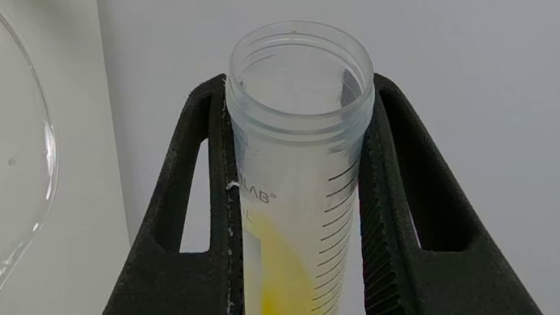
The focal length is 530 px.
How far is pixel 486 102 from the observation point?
0.356 m

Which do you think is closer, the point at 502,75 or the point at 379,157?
the point at 379,157

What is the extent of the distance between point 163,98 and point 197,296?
1.153 feet

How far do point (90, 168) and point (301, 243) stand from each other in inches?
10.64

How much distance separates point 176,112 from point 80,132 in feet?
0.255

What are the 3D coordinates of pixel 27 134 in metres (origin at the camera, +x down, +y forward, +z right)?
(-0.007, 0.148, -0.073)

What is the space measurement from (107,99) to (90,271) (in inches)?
5.54

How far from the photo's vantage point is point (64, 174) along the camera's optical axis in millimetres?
329

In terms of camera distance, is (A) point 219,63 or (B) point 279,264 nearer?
(B) point 279,264

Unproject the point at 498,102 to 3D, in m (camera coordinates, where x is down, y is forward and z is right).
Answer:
(-0.037, 0.354, 0.144)

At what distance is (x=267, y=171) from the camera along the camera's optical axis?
113 mm

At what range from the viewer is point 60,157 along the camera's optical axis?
329 mm

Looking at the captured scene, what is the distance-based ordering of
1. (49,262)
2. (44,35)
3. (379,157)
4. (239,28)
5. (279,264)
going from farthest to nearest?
(239,28)
(44,35)
(49,262)
(279,264)
(379,157)

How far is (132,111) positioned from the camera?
417 millimetres

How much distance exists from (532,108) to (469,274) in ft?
1.004

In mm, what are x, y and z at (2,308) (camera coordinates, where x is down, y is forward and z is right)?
(73, 252, -134)

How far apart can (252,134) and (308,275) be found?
46mm

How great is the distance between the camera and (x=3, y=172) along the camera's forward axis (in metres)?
0.145

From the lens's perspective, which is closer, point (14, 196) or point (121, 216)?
point (14, 196)

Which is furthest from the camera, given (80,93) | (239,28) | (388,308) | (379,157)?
(239,28)

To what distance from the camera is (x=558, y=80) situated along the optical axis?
347 mm

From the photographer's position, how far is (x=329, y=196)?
0.390ft

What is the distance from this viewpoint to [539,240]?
33.9 cm
